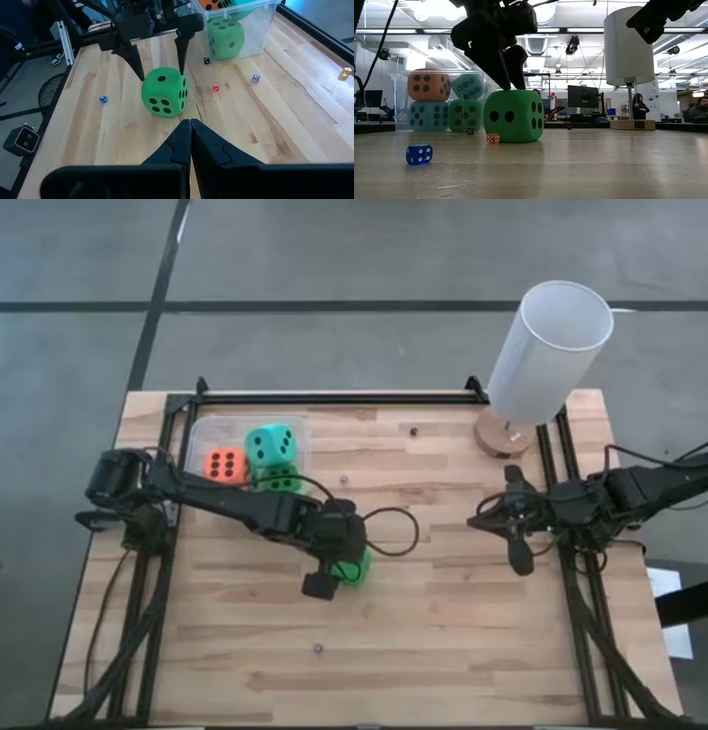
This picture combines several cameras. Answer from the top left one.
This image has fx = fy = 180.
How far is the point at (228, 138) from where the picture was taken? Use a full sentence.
The image puts the point at (228, 138) at a depth of 33.5 cm.
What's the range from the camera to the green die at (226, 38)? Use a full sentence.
The image puts the green die at (226, 38) at a depth of 42.5 cm.
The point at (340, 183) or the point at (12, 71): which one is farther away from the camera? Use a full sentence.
Measured from the camera, the farther of the point at (340, 183) and the point at (12, 71) is the point at (12, 71).
